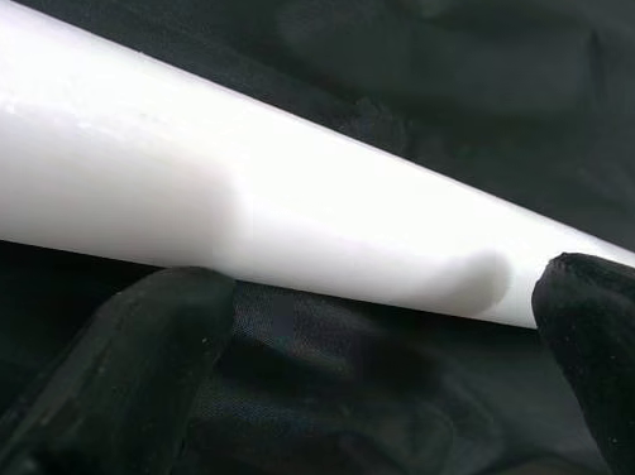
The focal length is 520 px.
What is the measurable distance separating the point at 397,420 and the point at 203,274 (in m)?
0.064

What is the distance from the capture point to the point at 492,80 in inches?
6.04

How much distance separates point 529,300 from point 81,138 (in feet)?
0.318

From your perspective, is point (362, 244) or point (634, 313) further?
point (362, 244)

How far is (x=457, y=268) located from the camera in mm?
109

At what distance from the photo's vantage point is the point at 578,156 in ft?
0.552

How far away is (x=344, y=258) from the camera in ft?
0.330

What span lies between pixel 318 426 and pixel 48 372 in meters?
0.065

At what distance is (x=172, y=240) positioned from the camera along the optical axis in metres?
0.088

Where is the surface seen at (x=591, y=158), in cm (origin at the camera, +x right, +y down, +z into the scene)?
(9.3, -2.7, 17.2)

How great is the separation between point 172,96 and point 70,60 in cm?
1.5

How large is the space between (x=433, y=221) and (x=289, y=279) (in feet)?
0.103

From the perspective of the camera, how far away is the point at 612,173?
176 millimetres

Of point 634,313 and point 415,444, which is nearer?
point 634,313

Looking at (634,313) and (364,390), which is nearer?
(634,313)

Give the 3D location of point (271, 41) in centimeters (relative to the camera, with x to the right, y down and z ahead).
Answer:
(-1.0, -4.5, 12.1)

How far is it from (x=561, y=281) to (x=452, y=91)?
74 mm

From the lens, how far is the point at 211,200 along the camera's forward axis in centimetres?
8.7

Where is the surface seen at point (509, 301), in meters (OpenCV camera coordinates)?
(0.044, 0.015, 0.116)

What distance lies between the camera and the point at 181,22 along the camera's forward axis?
0.111 meters

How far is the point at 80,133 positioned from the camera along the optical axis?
0.076 metres
